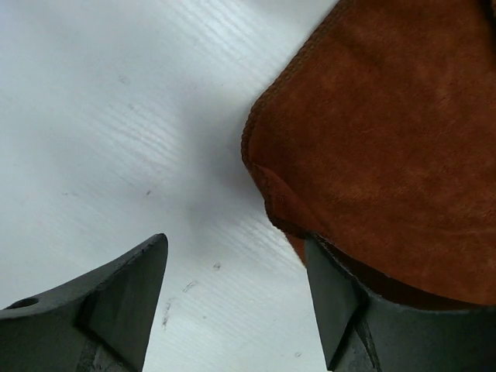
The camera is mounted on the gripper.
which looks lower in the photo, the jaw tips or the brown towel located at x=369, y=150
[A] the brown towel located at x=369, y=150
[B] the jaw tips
[B]
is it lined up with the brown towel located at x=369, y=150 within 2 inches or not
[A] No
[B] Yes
[A]
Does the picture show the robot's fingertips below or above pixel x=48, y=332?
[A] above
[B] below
[A]
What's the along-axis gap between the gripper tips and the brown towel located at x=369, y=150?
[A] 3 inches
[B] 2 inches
[B]
